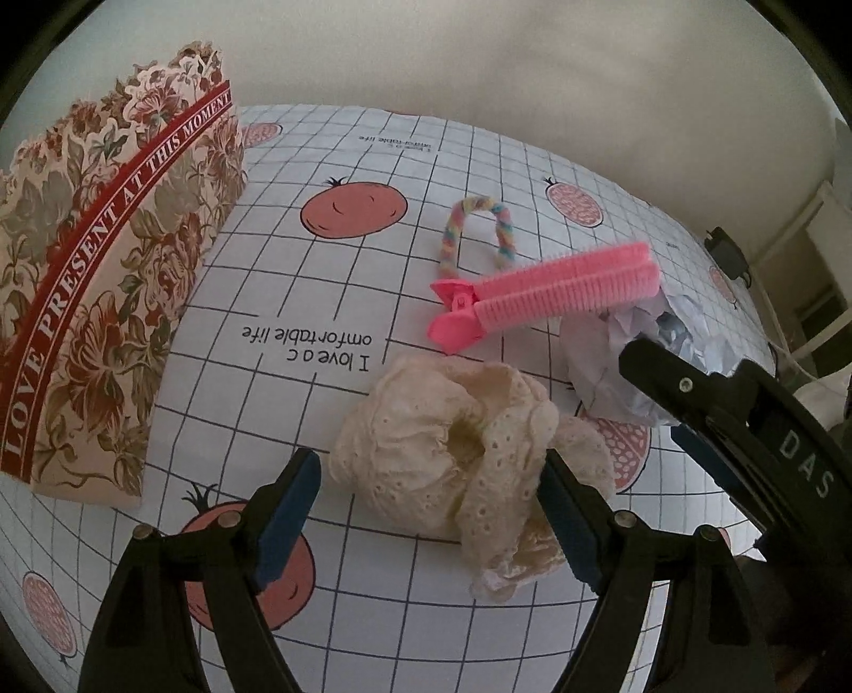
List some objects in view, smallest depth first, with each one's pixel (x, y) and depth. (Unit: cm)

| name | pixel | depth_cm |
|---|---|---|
| cream fabric scrunchie | [452, 448] | 10.9 |
| pink hair clip | [596, 280] | 11.4 |
| crumpled white paper | [592, 344] | 13.5 |
| colorful braided hair tie | [454, 226] | 17.6 |

